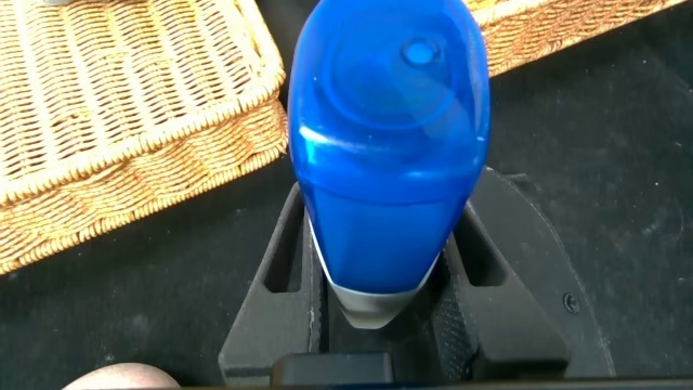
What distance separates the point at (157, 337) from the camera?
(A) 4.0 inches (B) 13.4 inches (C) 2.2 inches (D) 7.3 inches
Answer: (D)
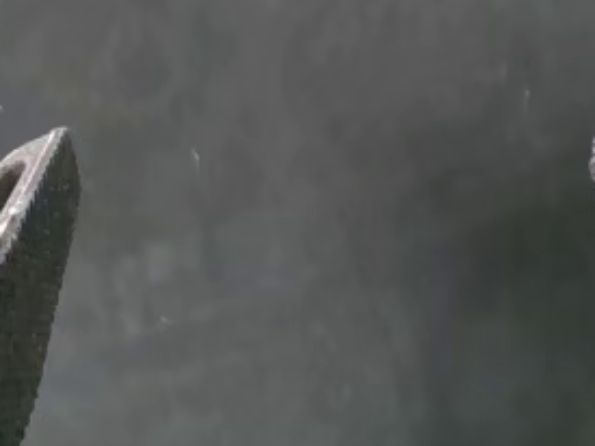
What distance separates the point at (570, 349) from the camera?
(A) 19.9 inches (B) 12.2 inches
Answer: (B)
